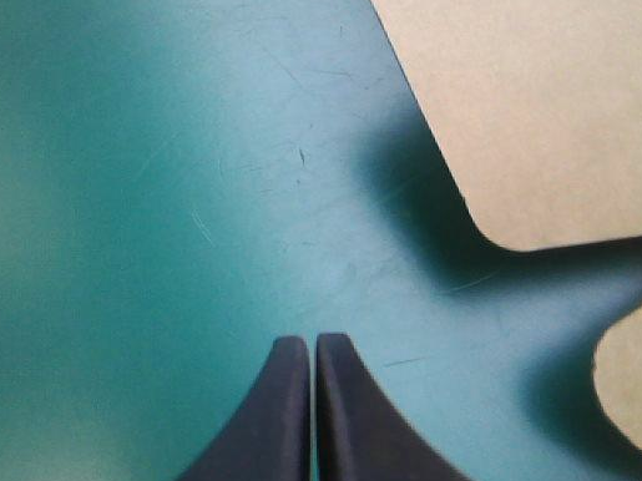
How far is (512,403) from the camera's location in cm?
23.7

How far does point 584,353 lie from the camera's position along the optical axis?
9.53 inches

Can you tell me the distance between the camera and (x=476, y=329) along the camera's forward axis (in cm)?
24.5

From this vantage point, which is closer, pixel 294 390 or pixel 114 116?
pixel 294 390

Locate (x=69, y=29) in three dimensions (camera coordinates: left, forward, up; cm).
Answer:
(12.1, 29.2, 10.2)

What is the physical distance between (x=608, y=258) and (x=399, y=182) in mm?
89

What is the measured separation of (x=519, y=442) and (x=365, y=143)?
0.439ft

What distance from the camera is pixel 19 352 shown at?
9.71 inches

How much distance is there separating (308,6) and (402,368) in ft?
0.57

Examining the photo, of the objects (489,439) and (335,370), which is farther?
(489,439)

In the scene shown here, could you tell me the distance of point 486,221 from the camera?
199mm

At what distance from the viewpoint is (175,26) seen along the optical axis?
291mm

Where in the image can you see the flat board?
(561, 87)

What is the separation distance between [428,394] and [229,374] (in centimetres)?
7.7

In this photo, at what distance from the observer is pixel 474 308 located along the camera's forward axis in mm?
248

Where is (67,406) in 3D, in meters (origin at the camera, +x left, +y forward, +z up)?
(0.098, 0.240, -0.064)

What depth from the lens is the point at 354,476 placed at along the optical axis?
0.07 metres
